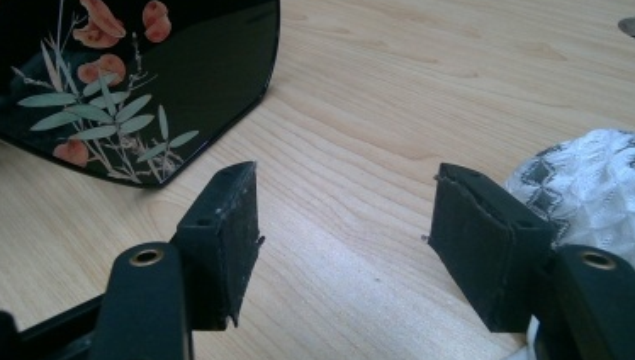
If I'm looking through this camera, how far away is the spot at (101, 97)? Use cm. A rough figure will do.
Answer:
17 cm
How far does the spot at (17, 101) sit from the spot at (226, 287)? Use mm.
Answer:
130 mm
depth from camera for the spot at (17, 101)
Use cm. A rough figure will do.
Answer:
14 cm
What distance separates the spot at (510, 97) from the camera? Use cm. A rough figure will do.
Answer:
26 cm
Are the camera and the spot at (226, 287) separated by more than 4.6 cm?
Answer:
yes
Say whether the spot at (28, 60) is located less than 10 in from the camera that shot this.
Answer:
yes
